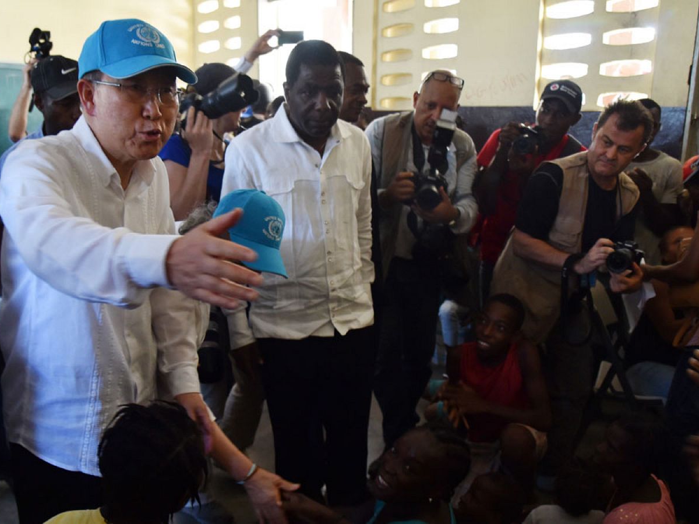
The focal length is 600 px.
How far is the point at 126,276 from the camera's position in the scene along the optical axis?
3.12 feet

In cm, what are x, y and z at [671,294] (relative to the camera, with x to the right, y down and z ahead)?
(131, 13, 241)

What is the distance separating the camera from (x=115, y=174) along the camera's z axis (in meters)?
1.29

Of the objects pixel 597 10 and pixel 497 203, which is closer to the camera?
pixel 497 203

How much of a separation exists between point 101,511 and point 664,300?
260cm

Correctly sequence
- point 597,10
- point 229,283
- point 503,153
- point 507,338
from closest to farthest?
1. point 229,283
2. point 507,338
3. point 503,153
4. point 597,10

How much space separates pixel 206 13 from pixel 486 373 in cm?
670

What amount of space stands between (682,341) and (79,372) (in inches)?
87.2

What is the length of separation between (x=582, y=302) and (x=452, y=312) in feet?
4.50

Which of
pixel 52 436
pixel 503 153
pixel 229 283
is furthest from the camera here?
pixel 503 153

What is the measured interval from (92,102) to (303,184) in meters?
0.88

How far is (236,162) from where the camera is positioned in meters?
2.07

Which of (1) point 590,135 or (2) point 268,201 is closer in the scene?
(2) point 268,201

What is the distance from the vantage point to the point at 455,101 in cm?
287

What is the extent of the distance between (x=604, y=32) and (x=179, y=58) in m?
5.62

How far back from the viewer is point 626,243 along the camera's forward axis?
2.40 meters

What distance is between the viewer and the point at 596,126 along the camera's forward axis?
258 centimetres

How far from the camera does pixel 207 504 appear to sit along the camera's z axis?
8.19 ft

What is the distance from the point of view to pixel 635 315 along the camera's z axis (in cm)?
301

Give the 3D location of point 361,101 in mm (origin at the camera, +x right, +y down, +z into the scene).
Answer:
(61, -813, 3029)

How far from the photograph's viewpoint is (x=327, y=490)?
2382mm

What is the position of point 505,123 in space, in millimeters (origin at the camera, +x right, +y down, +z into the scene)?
(1335, -1189, 5108)

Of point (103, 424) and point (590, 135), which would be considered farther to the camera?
point (590, 135)
